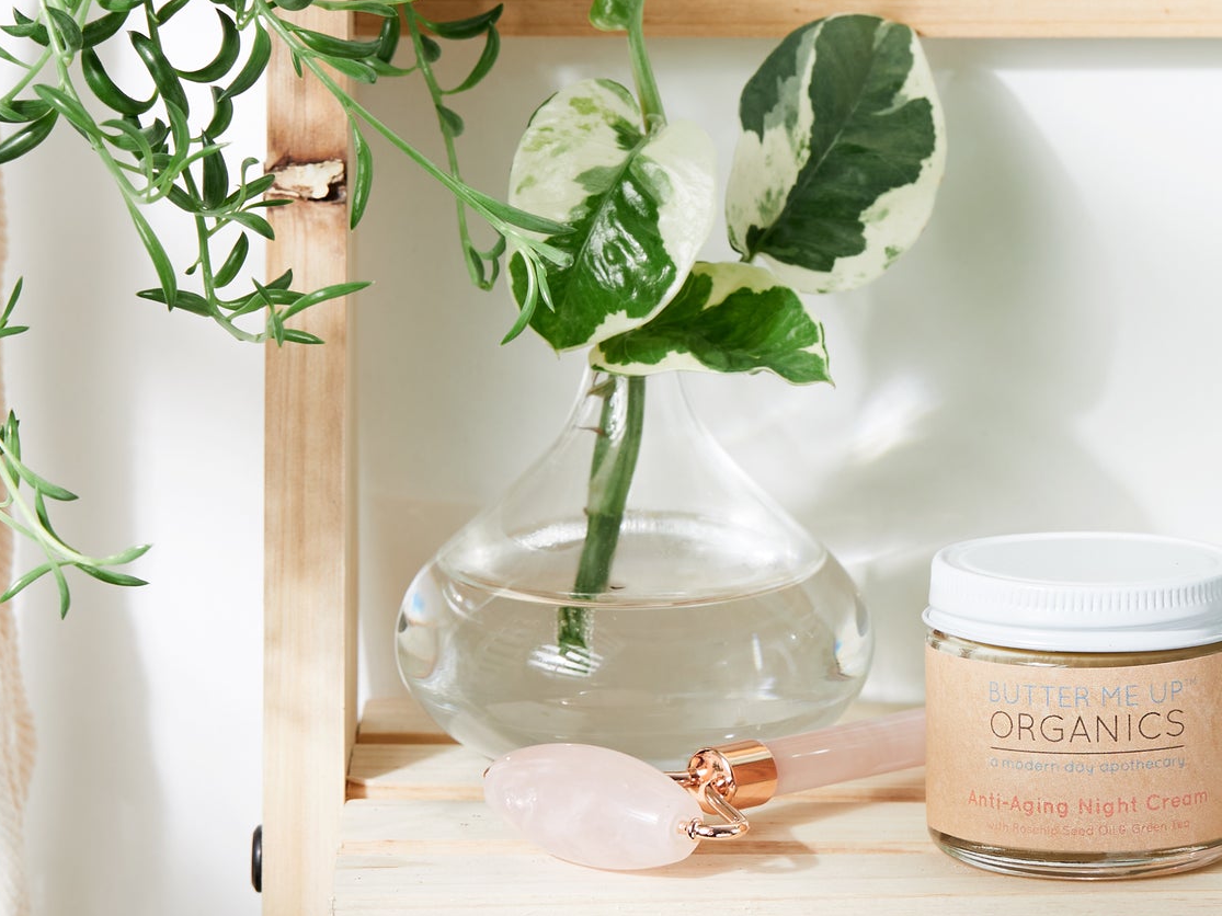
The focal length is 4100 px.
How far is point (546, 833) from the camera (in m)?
0.710
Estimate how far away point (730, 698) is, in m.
0.744
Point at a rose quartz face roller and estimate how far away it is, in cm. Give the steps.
Location: (687, 802)
Endpoints: (499, 814), (925, 747)
Span in the image = sqrt((925 - 499)^2 + (814 - 747)^2) = 431 px
True span: about 7.5 cm
Depth = focal length * true span / span in the image = 4100 * 7.5 / 431 = 71.3 cm
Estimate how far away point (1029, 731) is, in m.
0.702
